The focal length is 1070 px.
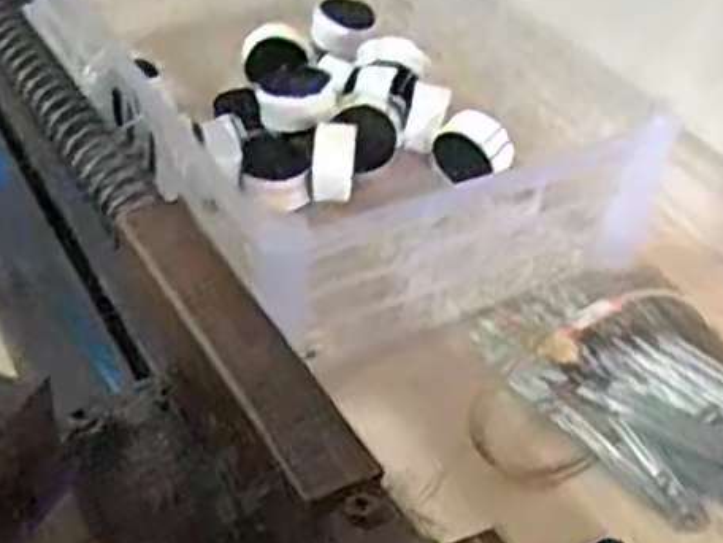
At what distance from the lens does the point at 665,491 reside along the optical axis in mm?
557

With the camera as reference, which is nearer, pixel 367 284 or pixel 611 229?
pixel 367 284

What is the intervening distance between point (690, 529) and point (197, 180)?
350mm

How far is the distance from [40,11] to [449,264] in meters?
0.381

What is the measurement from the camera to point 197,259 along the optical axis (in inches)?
16.65

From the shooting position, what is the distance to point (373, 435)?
56.0cm

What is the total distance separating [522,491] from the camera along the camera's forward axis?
546 mm

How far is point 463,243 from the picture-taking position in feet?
1.923

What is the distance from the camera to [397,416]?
573mm

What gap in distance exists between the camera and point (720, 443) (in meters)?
0.560

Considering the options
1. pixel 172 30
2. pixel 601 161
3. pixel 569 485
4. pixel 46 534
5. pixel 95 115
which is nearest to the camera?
pixel 46 534

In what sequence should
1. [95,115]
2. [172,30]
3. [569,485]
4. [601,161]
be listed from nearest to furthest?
1. [569,485]
2. [601,161]
3. [95,115]
4. [172,30]

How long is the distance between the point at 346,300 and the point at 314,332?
0.027m

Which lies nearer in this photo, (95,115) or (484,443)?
(484,443)

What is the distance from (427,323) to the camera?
620 millimetres

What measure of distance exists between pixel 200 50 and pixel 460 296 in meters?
0.364

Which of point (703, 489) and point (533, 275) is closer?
point (703, 489)

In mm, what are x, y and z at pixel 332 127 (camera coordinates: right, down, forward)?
(-19, -91, 678)

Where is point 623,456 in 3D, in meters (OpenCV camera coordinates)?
(0.136, 0.096, 0.567)

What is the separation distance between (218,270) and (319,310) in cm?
14.3

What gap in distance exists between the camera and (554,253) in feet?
2.123

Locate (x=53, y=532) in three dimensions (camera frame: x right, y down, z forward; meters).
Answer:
(-0.131, 0.111, 0.452)

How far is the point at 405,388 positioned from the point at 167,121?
23.6 centimetres
